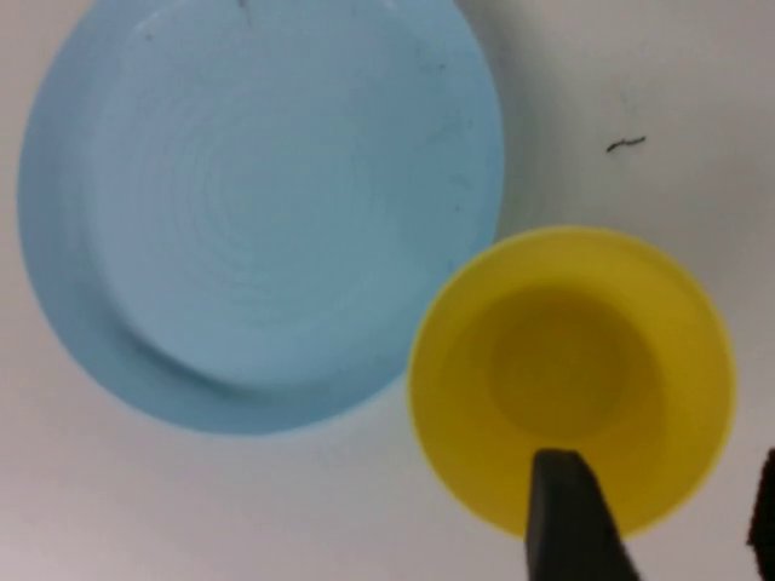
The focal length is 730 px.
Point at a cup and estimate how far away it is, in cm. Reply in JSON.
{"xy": [569, 352], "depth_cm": 26.3}
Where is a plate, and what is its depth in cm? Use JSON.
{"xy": [260, 206], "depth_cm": 29.3}
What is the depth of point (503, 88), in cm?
27.5
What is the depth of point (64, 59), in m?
0.295
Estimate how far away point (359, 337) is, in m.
0.282
